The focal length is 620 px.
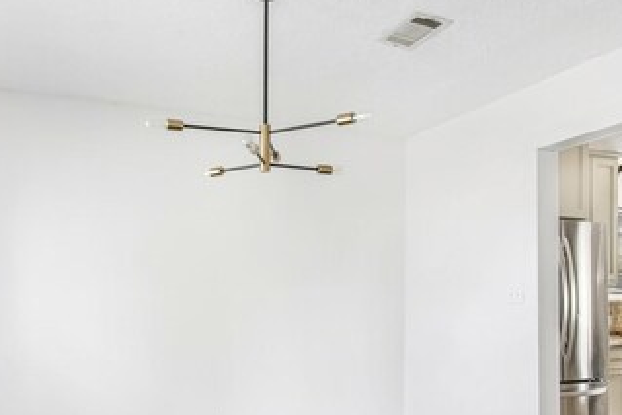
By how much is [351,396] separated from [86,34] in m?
3.06

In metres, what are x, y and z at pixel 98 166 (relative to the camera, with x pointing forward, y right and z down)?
(3.98, -1.37, -0.25)

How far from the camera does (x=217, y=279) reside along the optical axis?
13.9ft

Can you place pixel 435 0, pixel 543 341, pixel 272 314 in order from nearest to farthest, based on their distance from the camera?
1. pixel 435 0
2. pixel 543 341
3. pixel 272 314

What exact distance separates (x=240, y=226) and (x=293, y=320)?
2.56ft

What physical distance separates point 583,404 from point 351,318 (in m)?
1.73

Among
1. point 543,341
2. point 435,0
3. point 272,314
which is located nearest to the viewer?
point 435,0

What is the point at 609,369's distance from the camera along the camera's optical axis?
4.65 m

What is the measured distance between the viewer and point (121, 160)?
4049 millimetres

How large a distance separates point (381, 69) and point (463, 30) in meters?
0.58

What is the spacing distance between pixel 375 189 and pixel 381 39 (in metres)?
1.86

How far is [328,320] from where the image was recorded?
4.55 meters

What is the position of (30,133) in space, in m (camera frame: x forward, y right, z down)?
(3.85, -1.75, -0.45)

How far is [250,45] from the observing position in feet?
10.4

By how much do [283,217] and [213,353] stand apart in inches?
43.5

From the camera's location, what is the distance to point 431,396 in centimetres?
443

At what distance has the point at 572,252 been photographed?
4331 mm

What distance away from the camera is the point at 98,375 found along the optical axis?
3800 millimetres

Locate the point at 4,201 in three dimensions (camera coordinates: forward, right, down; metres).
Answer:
(3.73, -1.88, -0.03)

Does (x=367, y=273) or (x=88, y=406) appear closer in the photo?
(x=88, y=406)

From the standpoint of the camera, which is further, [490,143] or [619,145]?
[619,145]

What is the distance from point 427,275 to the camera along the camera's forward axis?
15.1ft

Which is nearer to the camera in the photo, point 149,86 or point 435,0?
point 435,0
